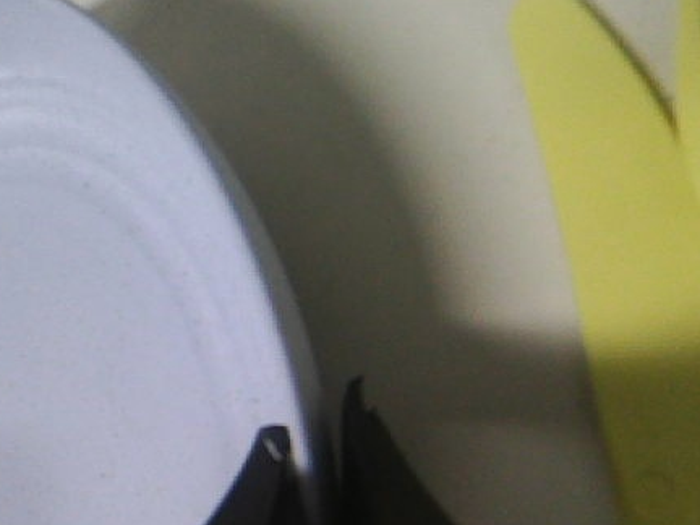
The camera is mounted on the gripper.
[request] How far does the spot at 666,345 lie from the point of view of this shot, in inches? Roughly is fine. Reply in plain English.
[reply] Relative to the camera, the spot at 666,345 sits at a depth of 4 inches.
[request] How far does the spot at 336,426 lie from the point of view of this shot, in inches? Roughly is fine. Reply in plain English.
[reply] Relative to the camera, the spot at 336,426 sits at a depth of 6 inches.
[request] How far does the spot at 430,365 lie from the point of view of this shot, in inches? Roughly is fine. Reply in plain English.
[reply] Relative to the camera, the spot at 430,365 sits at a depth of 5 inches.
[request] How far does the spot at 13,51 lie from the point of view of this shot, in inches? Roughly is fine. Reply in plain English.
[reply] Relative to the camera, the spot at 13,51 sits at a depth of 6 inches.
[request] How far does the spot at 507,70 lie from the point of view of this shot, in inches? Roughly is fine. Reply in plain English.
[reply] Relative to the camera, the spot at 507,70 sits at a depth of 5 inches.
